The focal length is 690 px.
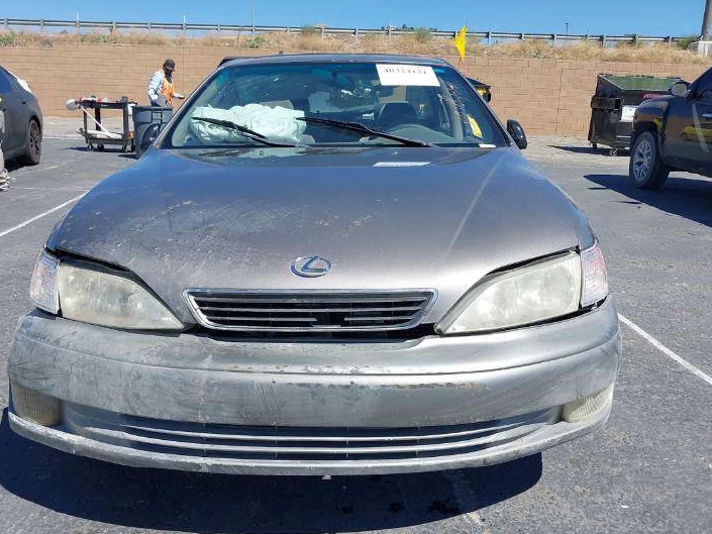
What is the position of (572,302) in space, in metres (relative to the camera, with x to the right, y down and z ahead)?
(0.67, 0.11, 2.16)

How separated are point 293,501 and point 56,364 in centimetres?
92

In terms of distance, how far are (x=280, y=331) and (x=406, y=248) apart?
446 millimetres

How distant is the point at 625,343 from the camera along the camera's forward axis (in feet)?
13.0

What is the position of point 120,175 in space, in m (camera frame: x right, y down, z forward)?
(-0.96, -0.37, 2.80)

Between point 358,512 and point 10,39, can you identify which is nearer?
point 358,512

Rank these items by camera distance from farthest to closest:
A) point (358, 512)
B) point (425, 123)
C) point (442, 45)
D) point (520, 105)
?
point (442, 45), point (520, 105), point (425, 123), point (358, 512)

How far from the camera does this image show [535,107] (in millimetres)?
22445

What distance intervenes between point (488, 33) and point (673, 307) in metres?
32.9

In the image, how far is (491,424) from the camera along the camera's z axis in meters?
2.01

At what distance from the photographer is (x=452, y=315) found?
199cm

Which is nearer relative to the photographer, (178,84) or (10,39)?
(178,84)

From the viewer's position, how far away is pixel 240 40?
32.5 m

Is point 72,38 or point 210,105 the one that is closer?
point 210,105

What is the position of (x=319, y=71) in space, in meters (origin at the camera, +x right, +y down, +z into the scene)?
(-0.20, -1.06, 3.74)

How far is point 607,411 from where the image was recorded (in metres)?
2.25

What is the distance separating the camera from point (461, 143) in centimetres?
327

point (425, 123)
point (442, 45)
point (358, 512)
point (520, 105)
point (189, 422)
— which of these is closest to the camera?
point (189, 422)

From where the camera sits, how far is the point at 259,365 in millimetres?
1892

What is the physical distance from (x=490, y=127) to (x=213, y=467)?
2224 millimetres

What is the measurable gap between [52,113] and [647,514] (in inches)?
1022

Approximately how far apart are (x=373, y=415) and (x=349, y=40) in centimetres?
3578

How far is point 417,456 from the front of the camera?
198 centimetres
